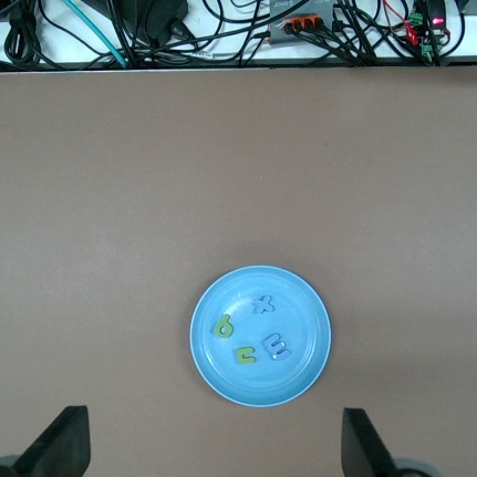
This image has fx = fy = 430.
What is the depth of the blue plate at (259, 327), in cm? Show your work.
Actual span: about 19.9 cm
Opposite edges: (260, 266), (260, 406)
Apparent span = 406 - 266 = 140 px
Depth = focal length * actual span / apparent span = 430 * 19.9 / 140 = 61.1 cm
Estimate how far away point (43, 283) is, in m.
0.63
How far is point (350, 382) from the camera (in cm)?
63.3
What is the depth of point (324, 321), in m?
0.61
